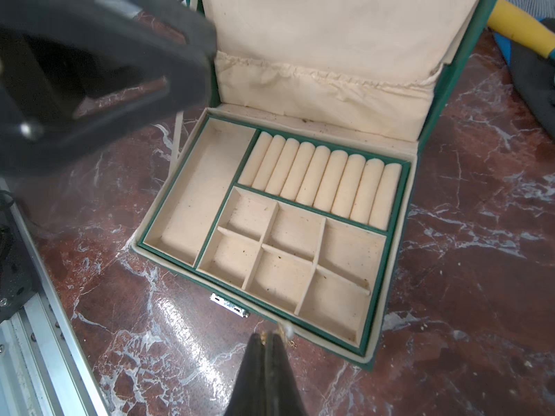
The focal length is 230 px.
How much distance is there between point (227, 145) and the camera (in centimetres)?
26.4

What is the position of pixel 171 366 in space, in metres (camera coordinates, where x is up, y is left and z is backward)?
(-0.153, 0.110, -0.234)

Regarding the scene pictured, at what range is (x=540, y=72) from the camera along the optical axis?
0.908 feet

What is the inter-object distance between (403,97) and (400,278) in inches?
6.17

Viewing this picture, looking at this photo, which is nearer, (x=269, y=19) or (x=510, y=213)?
(x=269, y=19)

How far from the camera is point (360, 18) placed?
0.189 meters

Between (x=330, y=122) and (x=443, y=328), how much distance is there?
0.209m

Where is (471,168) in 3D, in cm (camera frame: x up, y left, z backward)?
(4.0, -21.0, -26.8)

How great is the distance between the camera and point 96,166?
342mm

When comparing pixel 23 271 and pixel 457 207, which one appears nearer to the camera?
pixel 457 207

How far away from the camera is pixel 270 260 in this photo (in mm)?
218

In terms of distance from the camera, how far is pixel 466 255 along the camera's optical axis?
0.783 ft

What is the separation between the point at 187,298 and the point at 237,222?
103 millimetres

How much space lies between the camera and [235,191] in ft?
0.766

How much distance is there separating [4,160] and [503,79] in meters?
0.451

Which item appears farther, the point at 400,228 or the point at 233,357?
the point at 233,357

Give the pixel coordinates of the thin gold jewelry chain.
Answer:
(291,343)

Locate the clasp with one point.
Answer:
[230,305]

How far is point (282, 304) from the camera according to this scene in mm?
201
